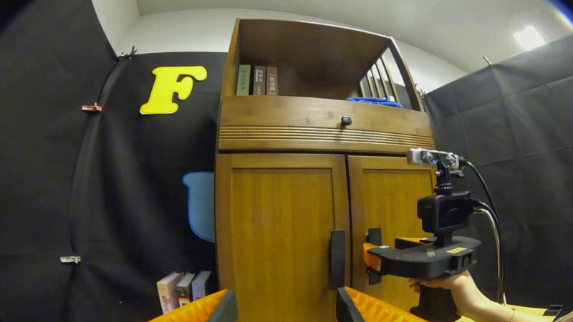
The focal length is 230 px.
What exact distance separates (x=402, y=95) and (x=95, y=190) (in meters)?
1.640

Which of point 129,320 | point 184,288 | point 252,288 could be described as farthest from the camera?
point 129,320

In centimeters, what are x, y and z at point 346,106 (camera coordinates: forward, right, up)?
(56.0, 15.2, 16.2)

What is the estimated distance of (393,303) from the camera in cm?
43.5

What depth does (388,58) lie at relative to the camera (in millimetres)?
1282

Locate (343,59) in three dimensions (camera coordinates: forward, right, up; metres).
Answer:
(0.904, 0.249, 0.514)

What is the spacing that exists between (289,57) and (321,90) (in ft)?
0.767

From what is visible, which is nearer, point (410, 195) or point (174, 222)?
point (410, 195)

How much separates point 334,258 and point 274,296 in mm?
163

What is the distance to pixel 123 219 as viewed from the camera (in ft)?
2.477

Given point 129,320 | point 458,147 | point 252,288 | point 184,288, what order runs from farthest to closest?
point 458,147 → point 129,320 → point 184,288 → point 252,288

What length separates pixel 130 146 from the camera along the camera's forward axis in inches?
33.14

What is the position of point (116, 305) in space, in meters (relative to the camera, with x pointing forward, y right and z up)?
(0.601, -0.763, -0.696)

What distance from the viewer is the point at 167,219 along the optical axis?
82.2cm

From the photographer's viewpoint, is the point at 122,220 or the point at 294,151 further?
the point at 122,220

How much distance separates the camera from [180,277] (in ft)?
1.812

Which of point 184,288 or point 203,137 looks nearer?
point 184,288

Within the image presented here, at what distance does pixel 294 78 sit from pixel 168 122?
24.18 inches

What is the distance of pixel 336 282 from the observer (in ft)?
1.364

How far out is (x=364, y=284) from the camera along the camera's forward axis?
44.1cm

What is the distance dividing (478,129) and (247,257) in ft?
4.692

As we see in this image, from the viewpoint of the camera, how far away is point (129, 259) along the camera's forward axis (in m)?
0.714

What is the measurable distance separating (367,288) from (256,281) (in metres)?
0.264
